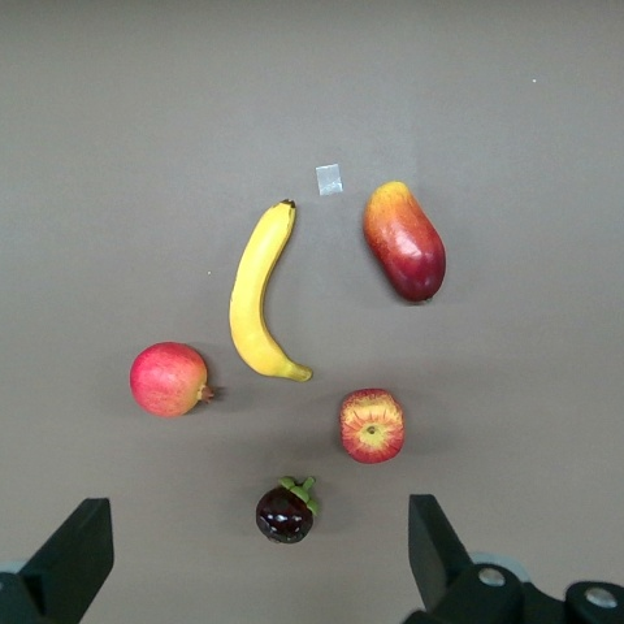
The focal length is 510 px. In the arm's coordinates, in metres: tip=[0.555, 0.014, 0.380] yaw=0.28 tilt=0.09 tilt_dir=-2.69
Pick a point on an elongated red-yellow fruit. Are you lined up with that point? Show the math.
Elongated red-yellow fruit: at (399, 233)
Spot straight below the gripper: (316, 337)
Error right in the image ~ 0.083 m
Error up in the image ~ 0.107 m
Image right, in the arm's axes = (cos(yaw), sin(yaw)) = (cos(0.28), sin(0.28)) = (0.961, 0.276)
Image up, in the arm's axes = (-sin(yaw), cos(yaw)) = (-0.276, 0.961)
Move = error right * image right + error up * image up = 0.083 * (0.961, 0.276) + 0.107 * (-0.276, 0.961) = (0.050, 0.126) m
Goal = tip + move = (0.555, 0.014) + (0.050, 0.126) = (0.605, 0.140) m
Distance to move = sqrt(0.050**2 + 0.126**2) = 0.136 m
Lined up (within 0.02 m)? 0.136 >= 0.02, so no
